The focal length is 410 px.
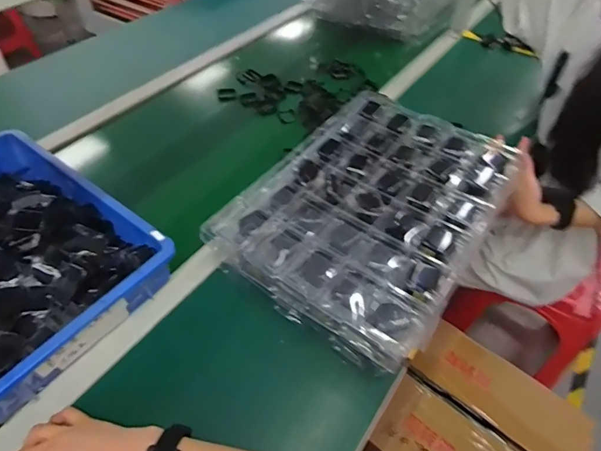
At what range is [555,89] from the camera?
829 mm

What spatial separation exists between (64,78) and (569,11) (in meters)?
1.132

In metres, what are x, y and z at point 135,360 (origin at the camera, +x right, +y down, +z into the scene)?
(-0.252, 0.206, 0.618)

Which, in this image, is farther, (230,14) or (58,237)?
(230,14)

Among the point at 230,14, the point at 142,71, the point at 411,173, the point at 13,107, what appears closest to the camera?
the point at 411,173

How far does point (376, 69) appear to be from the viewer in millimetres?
1154

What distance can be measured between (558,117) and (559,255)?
283 millimetres

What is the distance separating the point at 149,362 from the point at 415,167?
0.515 m

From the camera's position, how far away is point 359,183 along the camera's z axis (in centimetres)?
63.9

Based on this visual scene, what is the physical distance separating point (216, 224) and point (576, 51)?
765mm

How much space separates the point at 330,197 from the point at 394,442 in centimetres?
47.7

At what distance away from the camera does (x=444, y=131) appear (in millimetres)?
716

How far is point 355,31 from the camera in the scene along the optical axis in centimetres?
124.2

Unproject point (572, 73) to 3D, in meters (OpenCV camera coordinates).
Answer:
(0.509, -0.285, 0.792)

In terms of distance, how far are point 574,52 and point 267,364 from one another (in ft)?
2.671

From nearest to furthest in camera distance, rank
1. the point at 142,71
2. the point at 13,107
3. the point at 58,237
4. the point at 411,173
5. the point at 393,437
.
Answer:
1. the point at 58,237
2. the point at 411,173
3. the point at 393,437
4. the point at 13,107
5. the point at 142,71

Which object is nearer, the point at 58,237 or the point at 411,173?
the point at 58,237

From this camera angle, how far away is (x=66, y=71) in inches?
39.23

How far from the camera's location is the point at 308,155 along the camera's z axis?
682mm

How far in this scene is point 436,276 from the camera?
0.534m

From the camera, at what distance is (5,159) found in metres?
0.708

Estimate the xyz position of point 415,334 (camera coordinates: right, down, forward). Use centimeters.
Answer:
(13.6, 12.9, 49.2)
